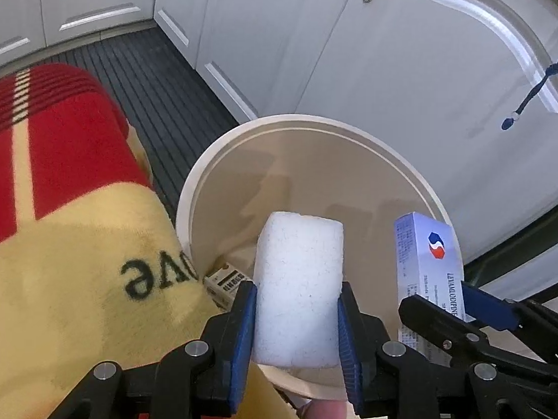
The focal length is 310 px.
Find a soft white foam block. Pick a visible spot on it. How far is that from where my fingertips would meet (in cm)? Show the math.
Where the fingertips would meet: at (293, 299), depth ≈ 13.1 cm
Soft white foam block: at (298, 251), depth ≈ 11.2 cm
Ahead = object depth - fingertip depth = 11.2 - 13.1 = -1.9 cm
Right of the fingertips ≈ 0.2 cm
Down from the fingertips ≈ -2.3 cm
Straight-line distance = √(ahead² + right² + down²) = √((-1.9)² + 0.2² + (-2.3)²) = 3.0 cm
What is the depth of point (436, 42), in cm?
34.2
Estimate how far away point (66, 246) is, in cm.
10.9
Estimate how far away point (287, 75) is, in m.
0.596
